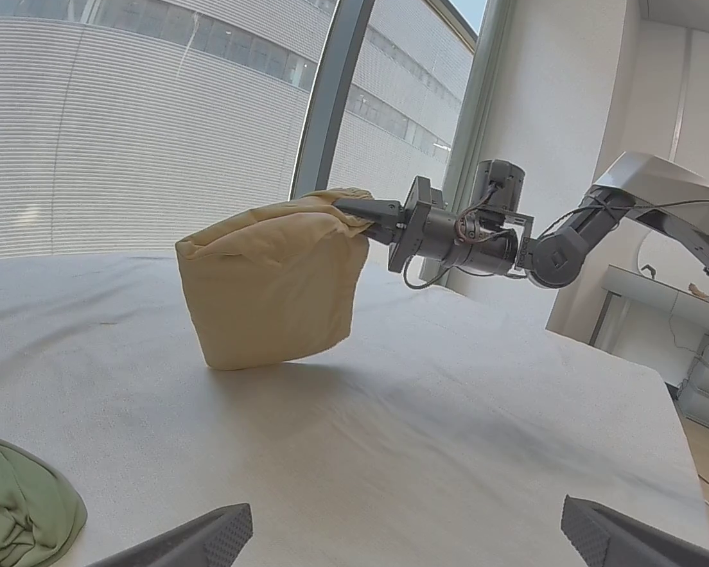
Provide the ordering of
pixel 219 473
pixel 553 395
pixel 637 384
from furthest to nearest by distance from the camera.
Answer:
pixel 637 384
pixel 553 395
pixel 219 473

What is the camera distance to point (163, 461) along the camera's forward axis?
0.24m

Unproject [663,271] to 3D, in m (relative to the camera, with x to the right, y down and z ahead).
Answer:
(2.220, -0.180, 1.823)

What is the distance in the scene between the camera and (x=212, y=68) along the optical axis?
1136 mm

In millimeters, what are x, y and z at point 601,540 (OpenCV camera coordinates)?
(62, 64, 54)

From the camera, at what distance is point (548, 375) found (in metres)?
0.61

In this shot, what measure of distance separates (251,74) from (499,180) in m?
1.29

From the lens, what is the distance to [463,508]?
24.9 cm

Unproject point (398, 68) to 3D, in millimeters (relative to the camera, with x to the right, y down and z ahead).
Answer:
(206, -1182, 1681)

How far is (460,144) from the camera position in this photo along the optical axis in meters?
1.95

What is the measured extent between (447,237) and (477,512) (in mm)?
284

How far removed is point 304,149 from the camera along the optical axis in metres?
1.50

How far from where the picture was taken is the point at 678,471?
314 millimetres

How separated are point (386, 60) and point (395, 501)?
192.4 cm

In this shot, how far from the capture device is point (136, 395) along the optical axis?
322 millimetres

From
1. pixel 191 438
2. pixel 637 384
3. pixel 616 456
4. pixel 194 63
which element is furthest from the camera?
pixel 194 63

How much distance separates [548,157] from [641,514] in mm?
2043

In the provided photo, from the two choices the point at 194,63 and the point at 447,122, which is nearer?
the point at 194,63

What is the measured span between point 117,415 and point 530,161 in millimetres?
2220

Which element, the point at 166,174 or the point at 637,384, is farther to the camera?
the point at 166,174

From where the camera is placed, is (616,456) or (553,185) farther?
(553,185)

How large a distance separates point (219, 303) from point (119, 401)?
6.01 inches

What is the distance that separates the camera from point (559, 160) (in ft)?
5.72
